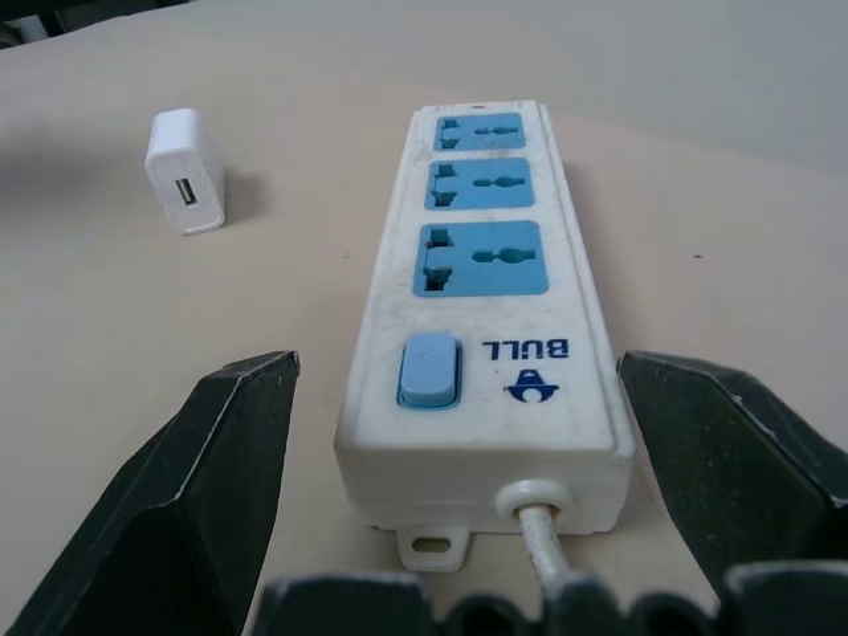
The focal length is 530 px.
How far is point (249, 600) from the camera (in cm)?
7.4
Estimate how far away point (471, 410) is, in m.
0.10
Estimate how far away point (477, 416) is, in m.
0.10
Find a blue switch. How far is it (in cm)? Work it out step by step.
Location: (428, 369)
Opposite edges: (400, 371), (461, 371)
Size in the image = 461 - 400 = 61 px
Physical size ~ 1.3 cm
Depth = focal length * physical size / size in the image = 530 * 1.3 / 61 = 11.3 cm
